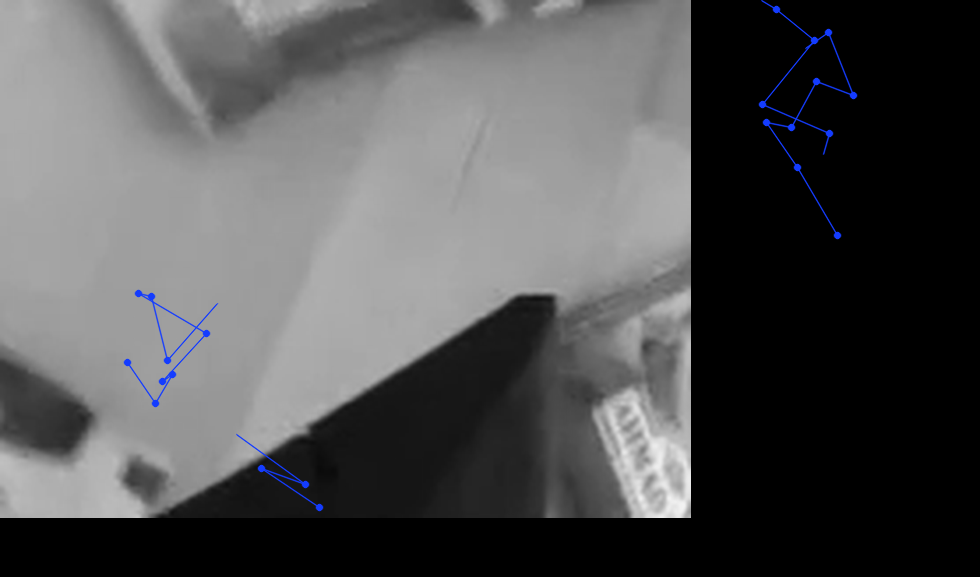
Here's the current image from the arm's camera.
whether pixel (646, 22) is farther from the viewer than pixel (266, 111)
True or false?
true
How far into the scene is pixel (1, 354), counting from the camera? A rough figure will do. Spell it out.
sixteen centimetres
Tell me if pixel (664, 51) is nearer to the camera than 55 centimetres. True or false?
true
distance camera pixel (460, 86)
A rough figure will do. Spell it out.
twenty centimetres
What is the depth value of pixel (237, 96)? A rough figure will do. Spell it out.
eighteen centimetres
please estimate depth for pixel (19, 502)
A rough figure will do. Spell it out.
sixteen centimetres
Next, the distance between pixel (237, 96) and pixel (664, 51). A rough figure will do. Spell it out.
nine centimetres
